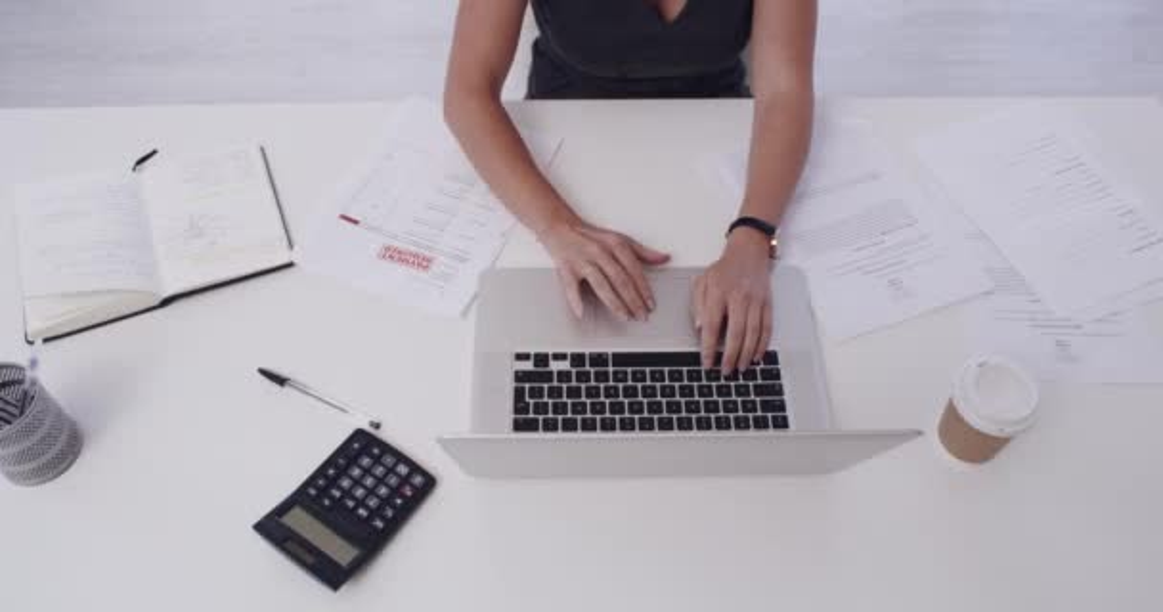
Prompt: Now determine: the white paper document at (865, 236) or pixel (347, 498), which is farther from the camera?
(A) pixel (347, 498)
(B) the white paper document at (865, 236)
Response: (B) the white paper document at (865, 236)

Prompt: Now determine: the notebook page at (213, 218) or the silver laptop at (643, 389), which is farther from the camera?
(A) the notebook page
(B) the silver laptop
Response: (A) the notebook page

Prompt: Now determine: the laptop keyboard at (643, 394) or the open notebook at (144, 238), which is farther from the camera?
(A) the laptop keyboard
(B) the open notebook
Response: (B) the open notebook

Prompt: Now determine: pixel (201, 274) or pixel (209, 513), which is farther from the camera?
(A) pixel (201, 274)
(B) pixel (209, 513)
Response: (A) pixel (201, 274)

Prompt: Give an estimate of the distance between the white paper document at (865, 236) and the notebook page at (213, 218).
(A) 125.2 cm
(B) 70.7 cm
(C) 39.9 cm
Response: (B) 70.7 cm

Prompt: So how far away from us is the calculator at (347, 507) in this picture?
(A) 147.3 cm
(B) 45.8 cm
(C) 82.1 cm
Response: (C) 82.1 cm

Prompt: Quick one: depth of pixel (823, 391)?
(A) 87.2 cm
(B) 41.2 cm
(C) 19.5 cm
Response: (A) 87.2 cm

